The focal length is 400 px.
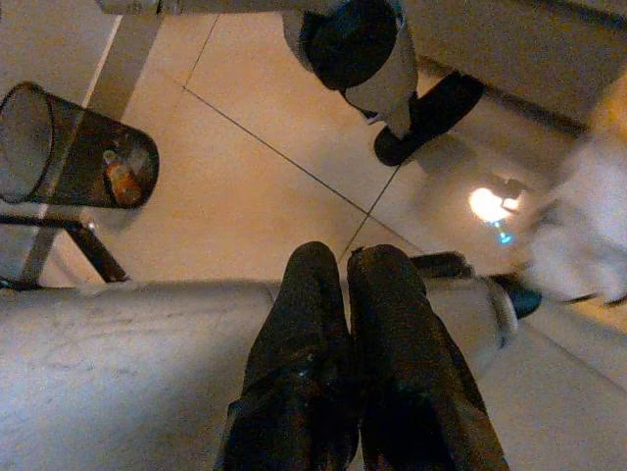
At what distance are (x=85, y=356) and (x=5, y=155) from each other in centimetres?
95.1

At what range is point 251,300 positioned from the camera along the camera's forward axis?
0.126 metres

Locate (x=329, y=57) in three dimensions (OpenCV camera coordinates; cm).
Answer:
(1.4, -14.6, 32.9)

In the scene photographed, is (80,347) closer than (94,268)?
Yes

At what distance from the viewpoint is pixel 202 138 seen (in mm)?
883

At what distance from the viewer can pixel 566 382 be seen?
0.545 m

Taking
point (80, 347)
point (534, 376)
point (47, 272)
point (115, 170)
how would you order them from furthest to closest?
1. point (47, 272)
2. point (115, 170)
3. point (534, 376)
4. point (80, 347)

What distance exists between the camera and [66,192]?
0.873 m

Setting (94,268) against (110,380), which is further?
(94,268)

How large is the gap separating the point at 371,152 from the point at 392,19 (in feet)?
1.268

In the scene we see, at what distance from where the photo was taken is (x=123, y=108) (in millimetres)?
1047

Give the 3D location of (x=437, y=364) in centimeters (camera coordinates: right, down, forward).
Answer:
(1.9, 2.0, 5.9)

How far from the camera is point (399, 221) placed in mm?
683

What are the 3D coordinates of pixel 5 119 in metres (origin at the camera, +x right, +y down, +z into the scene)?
(-0.637, -0.235, 0.817)

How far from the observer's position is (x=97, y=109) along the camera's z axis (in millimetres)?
1015

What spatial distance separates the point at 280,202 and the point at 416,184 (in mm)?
268

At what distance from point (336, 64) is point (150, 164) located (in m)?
0.749

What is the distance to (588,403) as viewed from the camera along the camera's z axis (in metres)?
0.532

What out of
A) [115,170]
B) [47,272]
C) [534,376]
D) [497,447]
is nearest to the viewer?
[497,447]

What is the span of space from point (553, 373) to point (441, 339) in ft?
1.992

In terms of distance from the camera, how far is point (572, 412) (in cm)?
54.1

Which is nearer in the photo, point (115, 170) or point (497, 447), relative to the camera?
point (497, 447)
